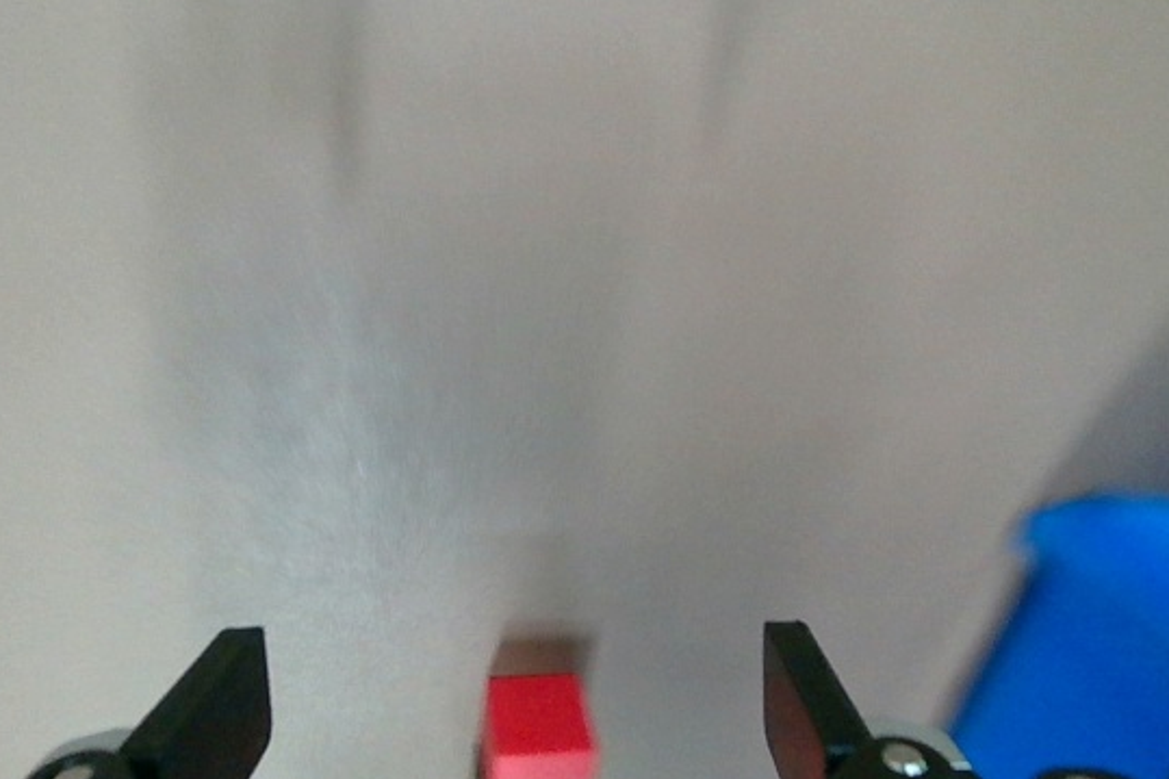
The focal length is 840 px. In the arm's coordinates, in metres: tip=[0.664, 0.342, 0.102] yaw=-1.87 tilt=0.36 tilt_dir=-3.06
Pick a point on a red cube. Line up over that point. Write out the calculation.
Red cube: pixel (538, 760)
Where the gripper would land: (483, 373)
Gap right in the picture ≈ 0.010 m
Gap up in the picture ≈ -0.139 m
Picture right, in the arm's axes = (cos(yaw), sin(yaw)) = (cos(-1.87), sin(-1.87)) = (-0.295, -0.956)
Picture up, in the arm's axes = (-sin(yaw), cos(yaw)) = (0.956, -0.295)
Move = gap right × picture right + gap up × picture up = 0.010 × (-0.295, -0.956) + (-0.139) × (0.956, -0.295) = (-0.136, 0.031) m
Goal = tip + move = (0.664, 0.342) + (-0.136, 0.031) = (0.528, 0.373) m
Length of the move = √((-0.136)² + 0.031²) = 0.139 m
Lined up before the move (within 0.02 m)? 0.139 ≥ 0.02, so no
